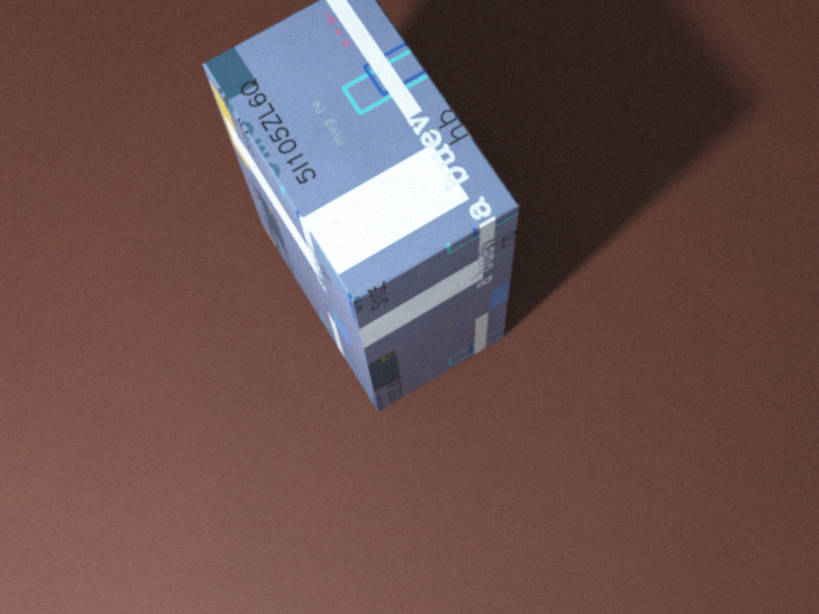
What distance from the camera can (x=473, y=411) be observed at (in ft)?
1.886

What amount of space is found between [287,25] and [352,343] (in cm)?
12.5

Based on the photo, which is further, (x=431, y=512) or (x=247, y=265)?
(x=247, y=265)

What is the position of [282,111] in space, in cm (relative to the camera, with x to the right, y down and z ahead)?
(-4.4, -6.8, 45.3)

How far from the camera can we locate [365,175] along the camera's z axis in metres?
0.445

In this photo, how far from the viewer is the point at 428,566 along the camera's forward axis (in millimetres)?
554

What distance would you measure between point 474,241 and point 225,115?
0.360ft

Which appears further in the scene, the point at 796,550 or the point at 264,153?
the point at 796,550

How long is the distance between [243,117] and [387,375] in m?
0.132

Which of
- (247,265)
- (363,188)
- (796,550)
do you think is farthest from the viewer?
(247,265)

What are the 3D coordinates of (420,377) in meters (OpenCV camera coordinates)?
(0.005, 0.030, 0.564)

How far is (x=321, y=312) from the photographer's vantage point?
569mm

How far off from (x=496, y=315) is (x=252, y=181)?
0.379 ft

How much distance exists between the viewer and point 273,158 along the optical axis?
0.448 metres

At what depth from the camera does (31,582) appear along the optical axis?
558 mm

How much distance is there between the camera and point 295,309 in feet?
1.944

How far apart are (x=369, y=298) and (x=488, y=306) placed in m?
0.100

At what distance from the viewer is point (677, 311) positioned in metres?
0.586

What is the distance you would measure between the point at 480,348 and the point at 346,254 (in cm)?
15.7

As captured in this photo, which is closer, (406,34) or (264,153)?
(264,153)

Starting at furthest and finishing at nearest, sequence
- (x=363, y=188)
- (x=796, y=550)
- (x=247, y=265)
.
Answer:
(x=247, y=265)
(x=796, y=550)
(x=363, y=188)

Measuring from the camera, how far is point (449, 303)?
49.3 centimetres

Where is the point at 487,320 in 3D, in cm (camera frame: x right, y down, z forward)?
(3.3, 0.6, 54.5)
